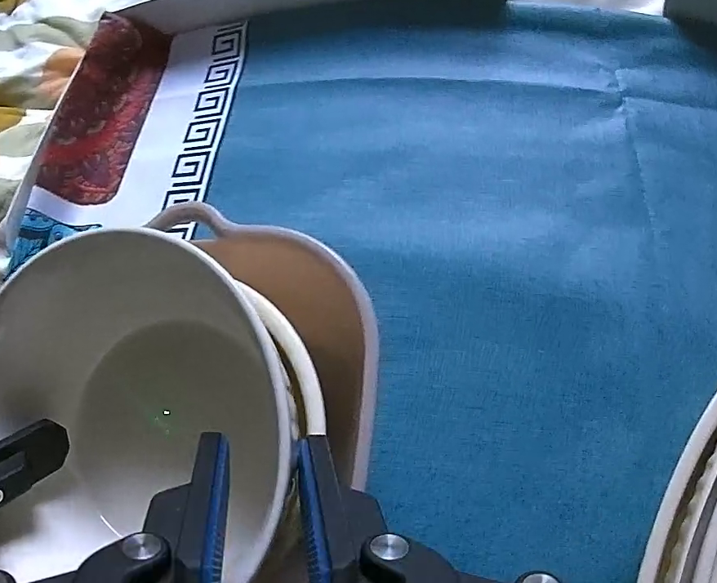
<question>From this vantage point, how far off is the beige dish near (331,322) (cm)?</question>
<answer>15</answer>
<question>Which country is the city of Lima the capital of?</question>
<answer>Peru</answer>
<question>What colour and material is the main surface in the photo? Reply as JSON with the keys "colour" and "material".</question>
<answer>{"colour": "blue", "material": "cloth"}</answer>
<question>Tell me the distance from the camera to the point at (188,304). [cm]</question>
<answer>14</answer>
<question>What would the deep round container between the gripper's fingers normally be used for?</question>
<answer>It would normally be used for holding food or other items.</answer>
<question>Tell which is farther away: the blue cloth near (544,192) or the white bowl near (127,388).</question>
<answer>blue cloth</answer>
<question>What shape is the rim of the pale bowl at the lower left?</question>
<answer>Round</answer>
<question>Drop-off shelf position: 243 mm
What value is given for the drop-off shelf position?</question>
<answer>243 mm</answer>
